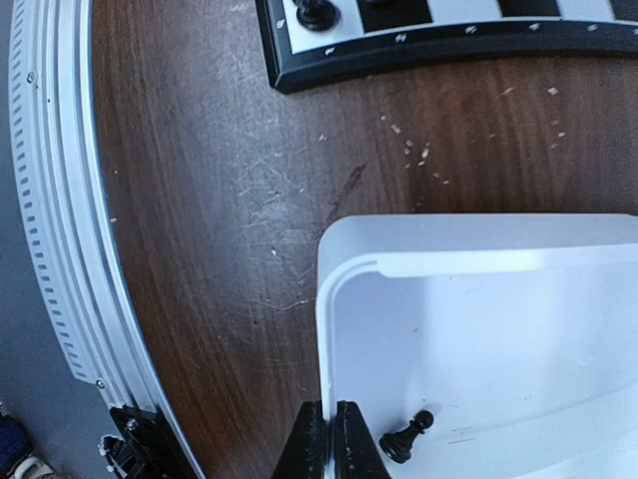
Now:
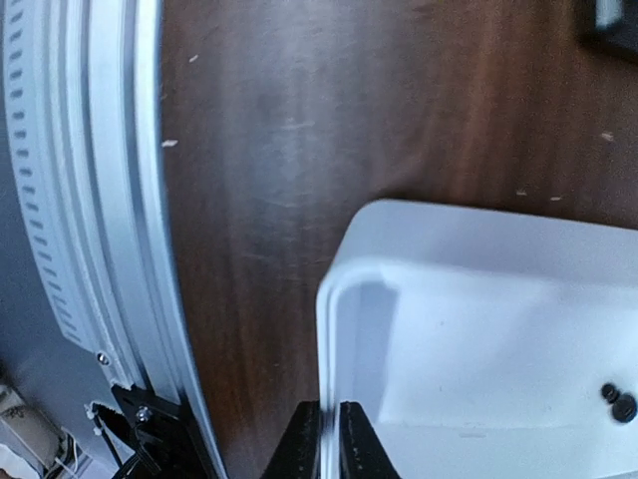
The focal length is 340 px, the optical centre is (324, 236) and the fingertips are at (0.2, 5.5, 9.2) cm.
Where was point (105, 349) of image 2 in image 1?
[101, 376]
